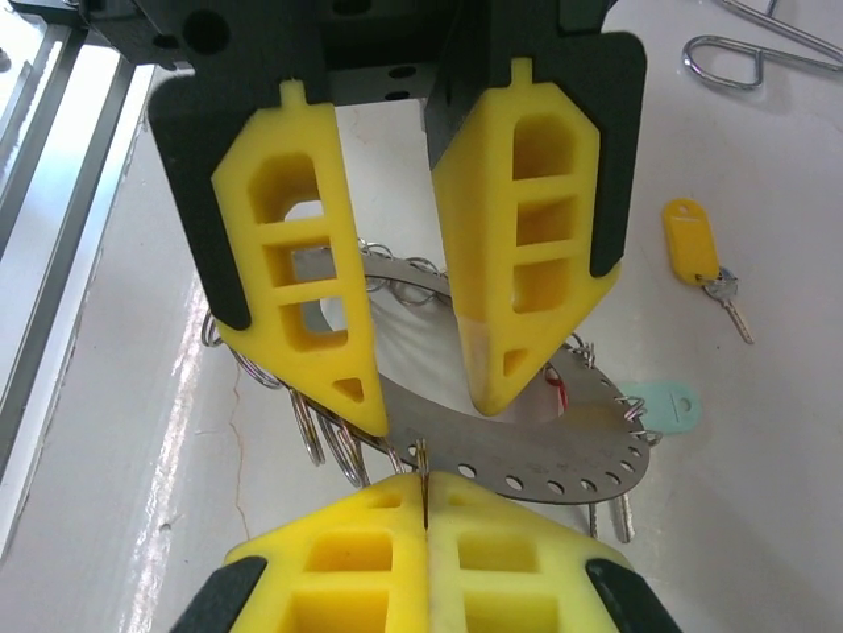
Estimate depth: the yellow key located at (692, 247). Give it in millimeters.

246 millimeters

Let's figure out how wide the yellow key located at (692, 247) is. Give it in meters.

0.023 meters

